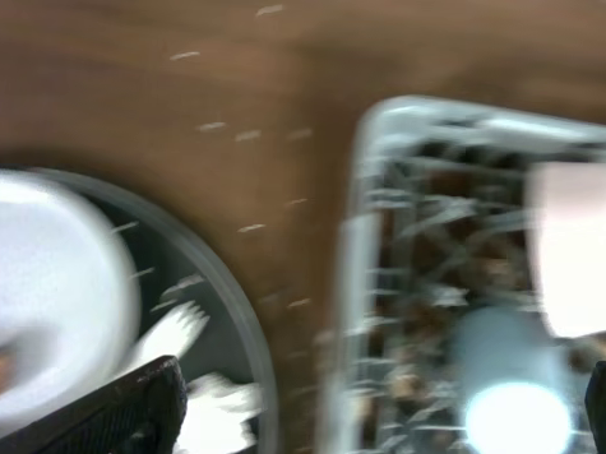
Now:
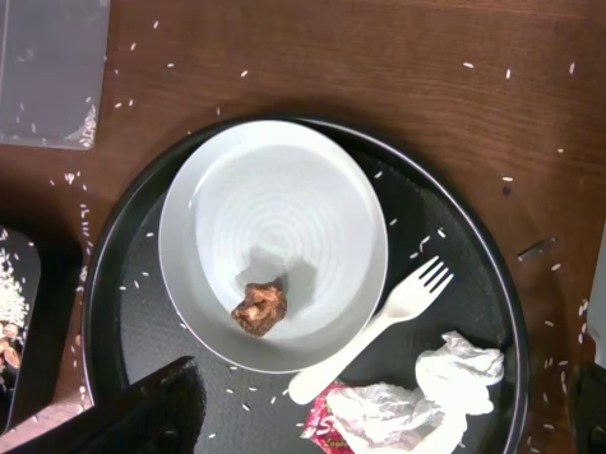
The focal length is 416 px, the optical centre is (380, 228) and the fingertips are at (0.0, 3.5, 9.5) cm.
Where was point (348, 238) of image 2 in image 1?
[84, 299]
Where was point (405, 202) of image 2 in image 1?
[157, 250]
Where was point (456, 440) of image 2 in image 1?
out of view
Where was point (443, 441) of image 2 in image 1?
out of view
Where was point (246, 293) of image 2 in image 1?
out of view
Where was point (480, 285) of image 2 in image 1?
[233, 325]
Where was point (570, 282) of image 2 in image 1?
[311, 315]
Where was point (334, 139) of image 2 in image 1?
[76, 193]
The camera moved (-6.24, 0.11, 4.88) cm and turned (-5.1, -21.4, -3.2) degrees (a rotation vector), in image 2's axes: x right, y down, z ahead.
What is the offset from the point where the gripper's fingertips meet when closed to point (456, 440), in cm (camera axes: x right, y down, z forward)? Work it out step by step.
Same point in image 1: out of view, so can't triangulate
Depth by eye ≈ 27.6 cm
Right of the camera = (x - centre x) × depth / focal length = (456 - 380) × 27.6 / 416 = 5.0 cm
Down from the camera = (y - centre y) × depth / focal length = (440 - 228) × 27.6 / 416 = 14.1 cm
Offset = (right, down, depth) - fingertips = (5.0, 14.1, 27.6) - (0.0, 3.5, 9.5) = (5.0, 10.6, 18.1) cm
Is that point where the fingertips would close? no
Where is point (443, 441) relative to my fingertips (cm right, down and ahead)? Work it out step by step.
Same point in image 1: out of view, so can't triangulate
Depth by eye ≈ 27.5 cm
Right of the camera = (x - centre x) × depth / focal length = (443 - 380) × 27.5 / 416 = 4.2 cm
Down from the camera = (y - centre y) × depth / focal length = (441 - 228) × 27.5 / 416 = 14.1 cm
Offset = (right, down, depth) - fingertips = (4.2, 14.1, 27.5) - (0.0, 3.5, 9.5) = (4.2, 10.6, 18.0) cm
Is that point where the fingertips would close? no
